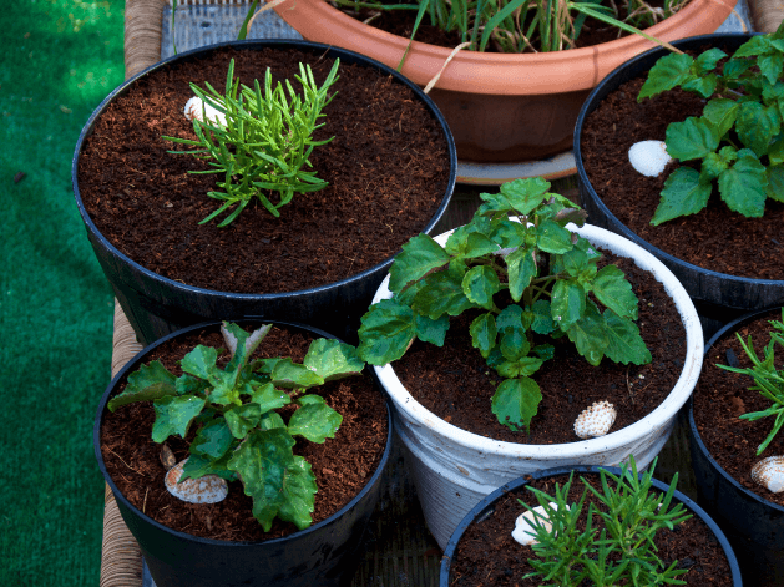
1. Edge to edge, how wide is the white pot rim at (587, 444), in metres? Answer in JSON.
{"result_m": 0.230}
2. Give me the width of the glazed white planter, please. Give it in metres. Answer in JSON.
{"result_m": 0.241}
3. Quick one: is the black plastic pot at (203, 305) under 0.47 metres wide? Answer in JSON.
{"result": true}
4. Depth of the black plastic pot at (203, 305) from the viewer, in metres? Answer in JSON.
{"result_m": 1.040}
